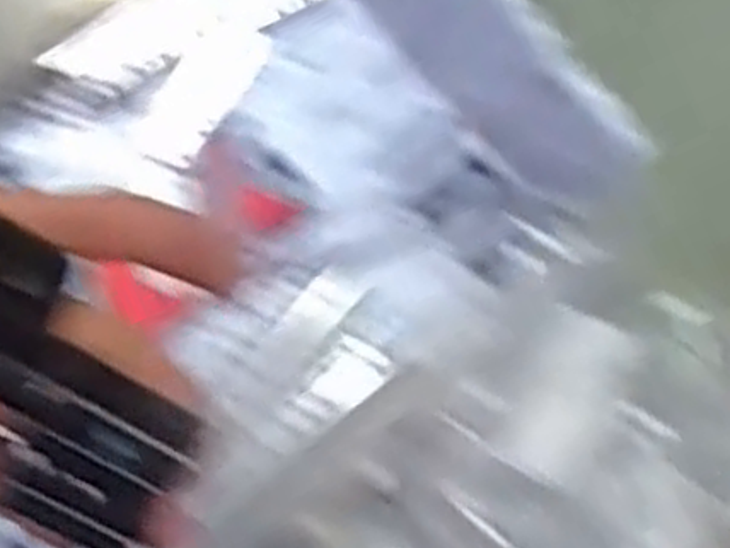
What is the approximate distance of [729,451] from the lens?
53.2cm

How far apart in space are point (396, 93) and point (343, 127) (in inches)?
1.23

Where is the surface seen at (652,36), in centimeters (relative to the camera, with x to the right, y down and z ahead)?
(15.9, -13.2, 72.6)

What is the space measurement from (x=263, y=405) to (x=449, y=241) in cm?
11.8

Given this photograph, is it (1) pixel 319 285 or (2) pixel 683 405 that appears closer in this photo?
(2) pixel 683 405

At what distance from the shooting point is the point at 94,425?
294mm

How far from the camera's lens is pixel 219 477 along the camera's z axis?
551 millimetres

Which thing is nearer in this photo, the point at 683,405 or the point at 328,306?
the point at 683,405

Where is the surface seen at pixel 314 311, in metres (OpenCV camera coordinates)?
(-0.024, 0.017, 0.590)

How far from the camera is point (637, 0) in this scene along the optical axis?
2.381 ft

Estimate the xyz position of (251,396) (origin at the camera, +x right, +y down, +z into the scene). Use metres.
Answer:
(-0.051, 0.055, 0.570)

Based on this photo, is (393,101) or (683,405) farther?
(393,101)

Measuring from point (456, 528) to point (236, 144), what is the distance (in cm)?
20.8

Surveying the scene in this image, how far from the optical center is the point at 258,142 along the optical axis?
0.61 metres

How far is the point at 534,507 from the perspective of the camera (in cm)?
52.9

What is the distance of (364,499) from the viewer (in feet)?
1.77

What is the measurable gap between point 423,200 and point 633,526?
17.8 centimetres

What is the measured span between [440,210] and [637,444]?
0.15 meters

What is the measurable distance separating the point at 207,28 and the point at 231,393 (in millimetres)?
178

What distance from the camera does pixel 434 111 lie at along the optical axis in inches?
24.30

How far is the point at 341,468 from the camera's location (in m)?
0.54
